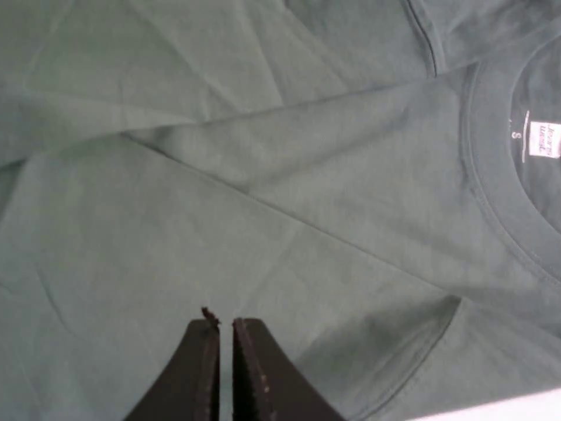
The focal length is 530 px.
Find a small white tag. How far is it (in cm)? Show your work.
Position in the image: (546, 132)
Endpoints: (545, 156), (548, 122)
Size in the image = sqrt((548 - 545)^2 + (156 - 122)^2) = 34 px
True size: about 2.0 cm
Depth = focal length * true size / size in the image = 530 * 2.0 / 34 = 31.2 cm
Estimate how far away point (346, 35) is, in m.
0.308
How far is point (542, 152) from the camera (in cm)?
30.7
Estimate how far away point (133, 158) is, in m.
0.295
